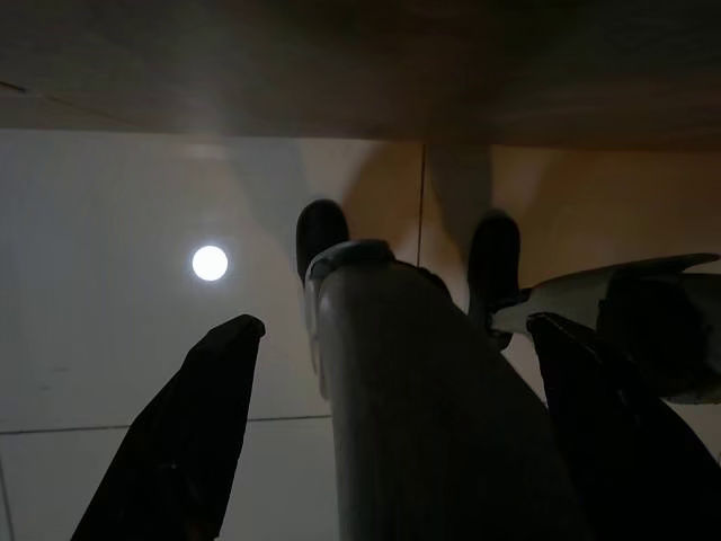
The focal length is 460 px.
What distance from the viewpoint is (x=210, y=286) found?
595 mm

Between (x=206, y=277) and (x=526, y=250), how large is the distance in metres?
0.421

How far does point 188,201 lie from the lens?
0.567 m

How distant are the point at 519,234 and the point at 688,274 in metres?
0.306

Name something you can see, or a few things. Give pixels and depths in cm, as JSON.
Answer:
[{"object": "tiled floor", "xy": [101, 339], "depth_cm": 60.0}]

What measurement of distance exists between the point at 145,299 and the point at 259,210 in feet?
0.618

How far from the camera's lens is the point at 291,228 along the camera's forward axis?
586mm

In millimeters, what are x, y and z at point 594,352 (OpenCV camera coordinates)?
(44, 15, 89)

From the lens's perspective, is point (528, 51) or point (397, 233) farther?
point (397, 233)

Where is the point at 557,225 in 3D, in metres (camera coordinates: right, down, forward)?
(0.253, -0.062, 0.613)

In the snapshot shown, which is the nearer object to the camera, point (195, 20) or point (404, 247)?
point (195, 20)

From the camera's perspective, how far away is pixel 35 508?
25.18 inches

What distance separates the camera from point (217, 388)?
86 mm

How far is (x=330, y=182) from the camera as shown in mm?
577

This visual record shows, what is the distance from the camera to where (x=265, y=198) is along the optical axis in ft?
1.884

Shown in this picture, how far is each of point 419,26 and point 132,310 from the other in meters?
0.585

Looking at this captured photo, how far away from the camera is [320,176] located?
0.574m

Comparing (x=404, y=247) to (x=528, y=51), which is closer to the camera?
(x=528, y=51)
